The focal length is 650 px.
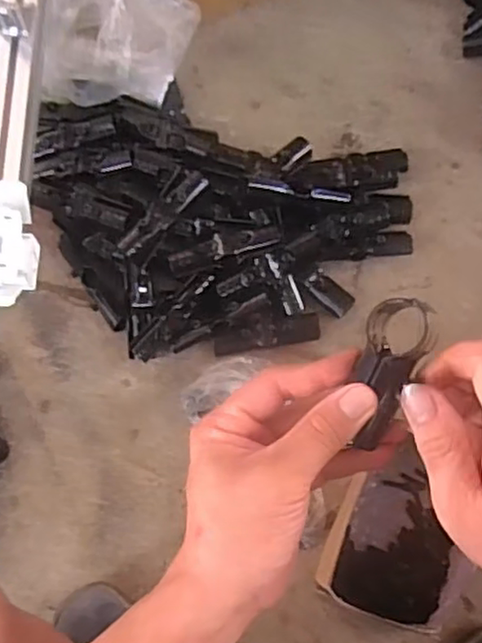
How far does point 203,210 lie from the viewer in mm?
804

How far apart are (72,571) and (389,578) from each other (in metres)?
0.37

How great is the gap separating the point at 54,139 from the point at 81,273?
0.620ft

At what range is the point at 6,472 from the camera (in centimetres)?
75.4

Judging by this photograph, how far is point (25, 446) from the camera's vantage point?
2.503 feet

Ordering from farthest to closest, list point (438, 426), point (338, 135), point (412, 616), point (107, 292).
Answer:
point (338, 135), point (107, 292), point (412, 616), point (438, 426)

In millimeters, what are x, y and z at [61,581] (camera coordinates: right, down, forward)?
(-211, 306, 727)

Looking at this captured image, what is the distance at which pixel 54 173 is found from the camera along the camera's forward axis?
85.3 centimetres

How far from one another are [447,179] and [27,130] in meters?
0.52

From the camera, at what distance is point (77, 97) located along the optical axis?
0.86 meters

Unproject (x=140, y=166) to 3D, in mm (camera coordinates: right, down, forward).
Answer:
(-127, -188, 858)

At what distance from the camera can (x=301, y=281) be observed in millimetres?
809

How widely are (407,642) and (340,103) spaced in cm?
69.5

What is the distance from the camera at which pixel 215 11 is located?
3.193 ft

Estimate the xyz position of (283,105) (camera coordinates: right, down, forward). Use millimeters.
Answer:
(56, -280, 921)

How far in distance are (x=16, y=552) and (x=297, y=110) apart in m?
0.66

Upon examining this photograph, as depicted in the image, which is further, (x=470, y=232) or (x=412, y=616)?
(x=470, y=232)

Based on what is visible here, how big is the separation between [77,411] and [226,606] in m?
0.52

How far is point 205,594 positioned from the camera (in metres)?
0.30

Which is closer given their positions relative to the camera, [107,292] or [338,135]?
[107,292]

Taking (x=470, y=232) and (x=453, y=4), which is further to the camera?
(x=453, y=4)

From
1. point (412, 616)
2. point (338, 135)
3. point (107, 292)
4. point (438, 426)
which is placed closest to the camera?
point (438, 426)

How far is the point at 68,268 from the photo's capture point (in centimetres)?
83.1
